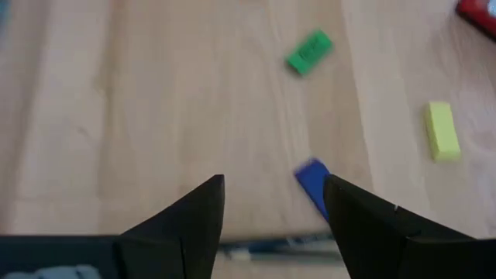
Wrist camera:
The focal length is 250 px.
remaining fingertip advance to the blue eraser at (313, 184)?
57mm
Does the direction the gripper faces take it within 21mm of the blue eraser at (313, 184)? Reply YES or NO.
NO
